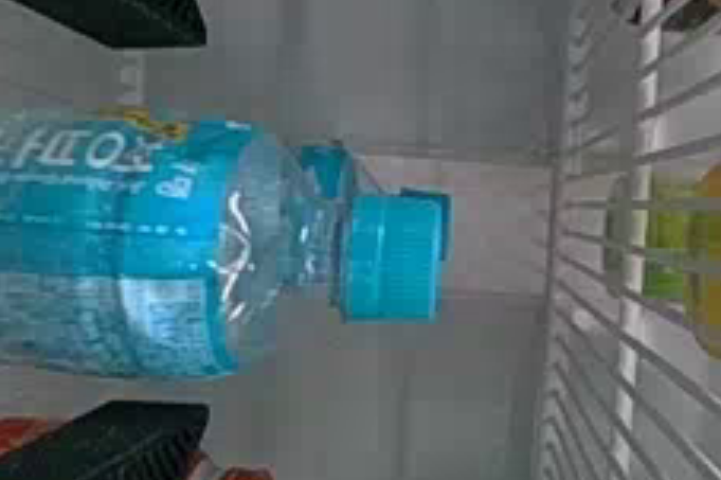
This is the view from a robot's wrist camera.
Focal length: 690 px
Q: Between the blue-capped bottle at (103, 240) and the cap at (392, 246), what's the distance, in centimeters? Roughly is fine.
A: 6
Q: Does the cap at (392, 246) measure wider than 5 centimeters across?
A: Nope.
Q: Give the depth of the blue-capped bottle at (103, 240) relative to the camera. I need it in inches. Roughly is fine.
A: 6
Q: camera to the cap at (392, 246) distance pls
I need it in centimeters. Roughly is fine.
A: 16
